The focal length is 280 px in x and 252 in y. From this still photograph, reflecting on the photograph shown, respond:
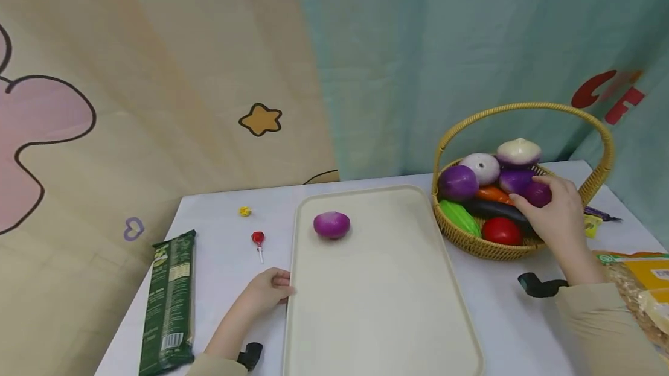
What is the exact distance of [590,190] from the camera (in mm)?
428

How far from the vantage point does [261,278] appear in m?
0.48

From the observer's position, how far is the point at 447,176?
1.791 ft

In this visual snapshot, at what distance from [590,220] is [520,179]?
16.1 cm

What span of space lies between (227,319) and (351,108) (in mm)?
452

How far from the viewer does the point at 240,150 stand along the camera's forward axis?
64.3cm

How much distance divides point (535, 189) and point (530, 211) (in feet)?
0.38

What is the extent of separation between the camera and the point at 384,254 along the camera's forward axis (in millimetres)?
544

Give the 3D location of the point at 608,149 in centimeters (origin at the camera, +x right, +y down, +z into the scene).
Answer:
(38.5, -6.0, 37.2)

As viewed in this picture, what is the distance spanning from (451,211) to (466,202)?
4.7 centimetres

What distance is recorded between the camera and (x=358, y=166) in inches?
27.00

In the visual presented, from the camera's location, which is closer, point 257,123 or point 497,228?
point 497,228

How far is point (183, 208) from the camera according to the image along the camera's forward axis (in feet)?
2.38

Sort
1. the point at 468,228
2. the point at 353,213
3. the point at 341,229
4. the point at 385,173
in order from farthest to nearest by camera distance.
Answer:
the point at 385,173
the point at 353,213
the point at 341,229
the point at 468,228

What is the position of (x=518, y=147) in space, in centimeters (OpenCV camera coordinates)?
(35.3, -8.7, 51.8)

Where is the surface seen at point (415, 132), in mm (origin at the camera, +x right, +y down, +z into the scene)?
(176, -132, 599)

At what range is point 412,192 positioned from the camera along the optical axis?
25.75 inches

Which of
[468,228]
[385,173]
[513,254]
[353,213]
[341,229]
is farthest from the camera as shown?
[385,173]

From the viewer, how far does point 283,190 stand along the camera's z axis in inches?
28.79

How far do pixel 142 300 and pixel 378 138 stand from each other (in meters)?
0.59

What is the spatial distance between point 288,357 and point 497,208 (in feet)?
1.53

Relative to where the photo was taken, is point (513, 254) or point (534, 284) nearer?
point (534, 284)

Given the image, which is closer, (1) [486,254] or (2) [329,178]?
(1) [486,254]
